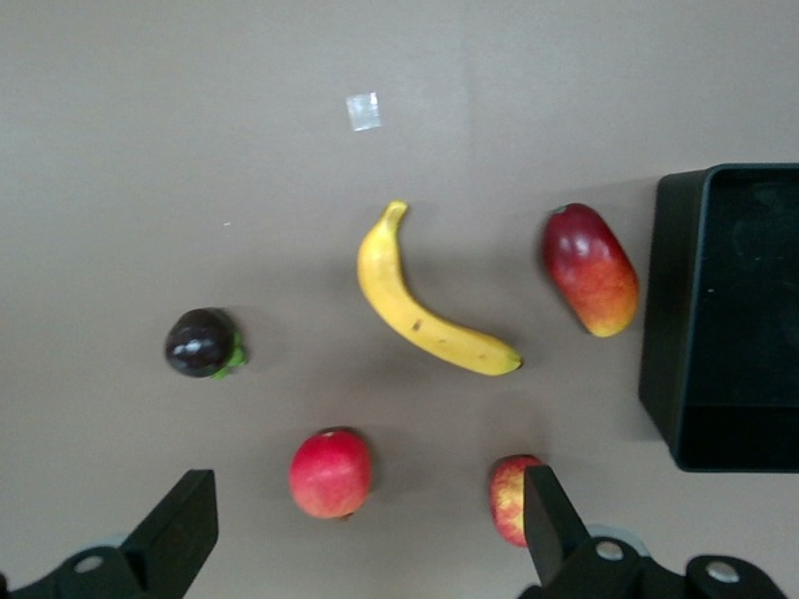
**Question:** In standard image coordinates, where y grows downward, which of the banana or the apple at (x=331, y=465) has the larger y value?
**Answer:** The apple

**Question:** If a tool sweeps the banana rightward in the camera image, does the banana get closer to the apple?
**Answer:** No

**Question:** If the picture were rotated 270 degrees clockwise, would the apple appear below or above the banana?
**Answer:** Below

